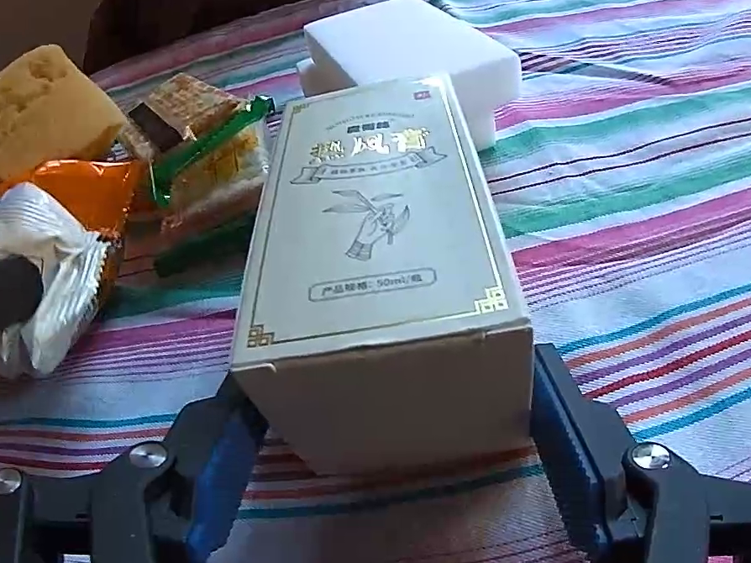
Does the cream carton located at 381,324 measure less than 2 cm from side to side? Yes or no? No.
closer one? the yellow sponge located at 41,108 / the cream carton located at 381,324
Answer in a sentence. The nearer to the camera, of the yellow sponge located at 41,108 and the cream carton located at 381,324, is the cream carton.
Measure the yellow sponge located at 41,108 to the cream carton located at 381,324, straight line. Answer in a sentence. Measured in 3D, the distance from the yellow sponge located at 41,108 to the cream carton located at 381,324 is 18.2 cm.
